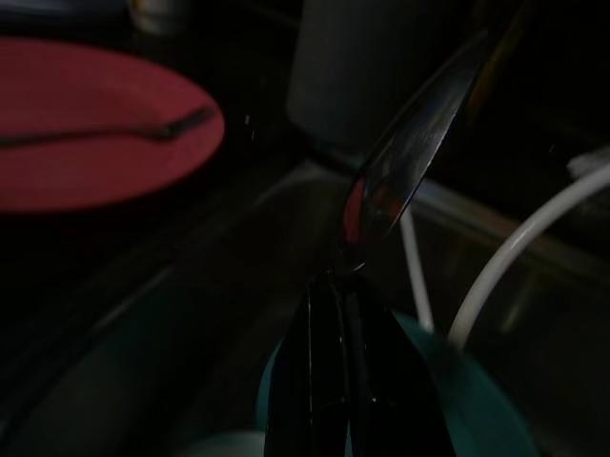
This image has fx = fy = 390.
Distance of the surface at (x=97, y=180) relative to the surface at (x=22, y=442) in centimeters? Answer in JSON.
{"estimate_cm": 12.6}

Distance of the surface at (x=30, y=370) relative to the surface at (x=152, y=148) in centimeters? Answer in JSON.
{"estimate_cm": 14.6}

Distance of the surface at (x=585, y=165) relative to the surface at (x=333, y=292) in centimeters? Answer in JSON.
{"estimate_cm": 32.9}

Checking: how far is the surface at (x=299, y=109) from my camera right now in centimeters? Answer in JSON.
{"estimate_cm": 34.0}

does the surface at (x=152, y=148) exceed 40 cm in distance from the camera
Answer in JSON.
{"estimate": false}

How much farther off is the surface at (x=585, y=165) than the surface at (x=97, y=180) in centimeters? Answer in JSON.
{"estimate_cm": 10.7}

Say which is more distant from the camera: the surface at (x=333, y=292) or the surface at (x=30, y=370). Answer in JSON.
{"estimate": "surface at (x=30, y=370)"}

